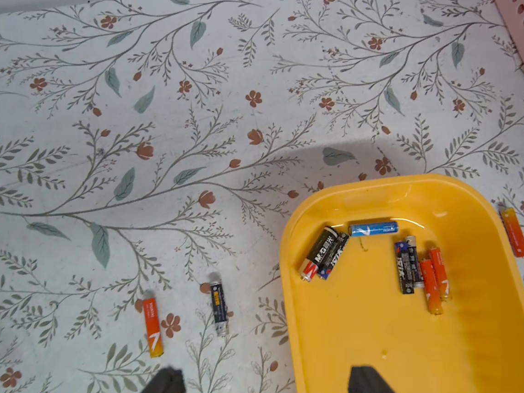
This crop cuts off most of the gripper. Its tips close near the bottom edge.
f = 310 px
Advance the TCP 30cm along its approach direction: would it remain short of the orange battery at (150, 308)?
Nope
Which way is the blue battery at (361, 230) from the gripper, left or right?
Right
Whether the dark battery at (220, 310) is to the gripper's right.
Nope
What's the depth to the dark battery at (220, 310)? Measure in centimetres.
Approximately 25.1cm
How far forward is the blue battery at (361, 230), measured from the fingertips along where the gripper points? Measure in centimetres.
Approximately 17.0cm
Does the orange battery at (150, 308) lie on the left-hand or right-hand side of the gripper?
Left
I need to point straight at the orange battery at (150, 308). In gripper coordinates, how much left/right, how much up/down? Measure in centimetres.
10.0cm left, then 9.1cm down
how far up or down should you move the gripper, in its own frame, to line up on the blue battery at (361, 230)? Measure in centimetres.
4.9cm down
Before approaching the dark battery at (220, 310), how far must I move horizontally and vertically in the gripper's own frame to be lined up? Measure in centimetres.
4.4cm left, then 9.5cm down
